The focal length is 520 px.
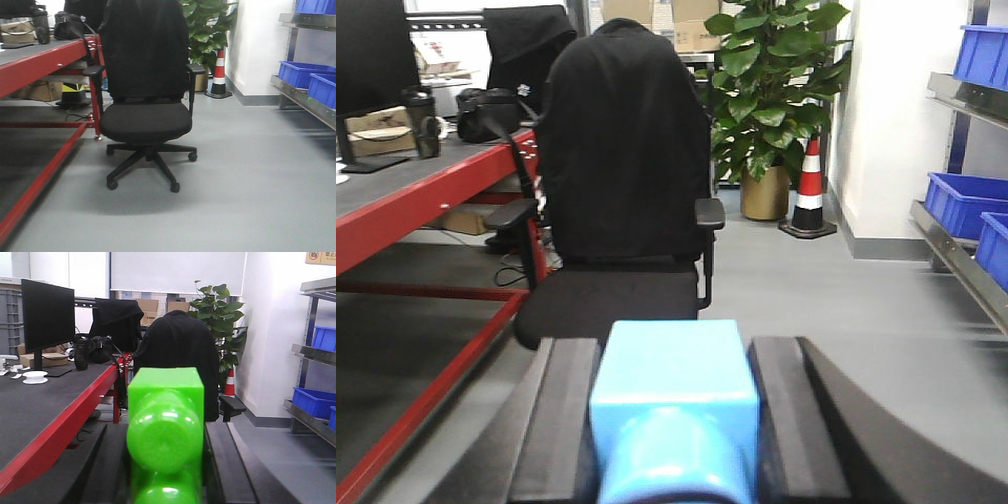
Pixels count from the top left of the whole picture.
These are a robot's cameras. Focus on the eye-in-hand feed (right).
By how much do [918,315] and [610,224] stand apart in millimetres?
1254

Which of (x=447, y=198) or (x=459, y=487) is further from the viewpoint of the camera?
(x=447, y=198)

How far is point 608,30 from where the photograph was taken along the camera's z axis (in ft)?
5.21

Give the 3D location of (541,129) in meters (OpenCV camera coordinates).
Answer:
(-0.398, -0.328, 1.604)

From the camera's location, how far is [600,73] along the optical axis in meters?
1.56

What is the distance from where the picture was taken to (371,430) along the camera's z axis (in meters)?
1.57

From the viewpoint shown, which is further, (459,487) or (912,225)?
(912,225)

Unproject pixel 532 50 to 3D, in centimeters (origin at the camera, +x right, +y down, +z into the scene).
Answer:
(-52.3, -69.9, 197.0)

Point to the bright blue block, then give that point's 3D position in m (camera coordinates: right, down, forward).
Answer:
[674, 394], at (0.001, 0.027, 0.088)

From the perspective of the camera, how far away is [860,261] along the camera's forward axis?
245.9cm

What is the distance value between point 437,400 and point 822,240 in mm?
1932

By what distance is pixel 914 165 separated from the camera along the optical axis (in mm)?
2256

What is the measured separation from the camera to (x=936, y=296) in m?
2.14

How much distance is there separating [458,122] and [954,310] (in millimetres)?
1943

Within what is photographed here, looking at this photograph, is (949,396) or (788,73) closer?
(949,396)

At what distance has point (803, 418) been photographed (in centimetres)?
8.6

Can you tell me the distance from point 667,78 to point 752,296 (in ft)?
3.50

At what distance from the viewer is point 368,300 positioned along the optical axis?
2368mm
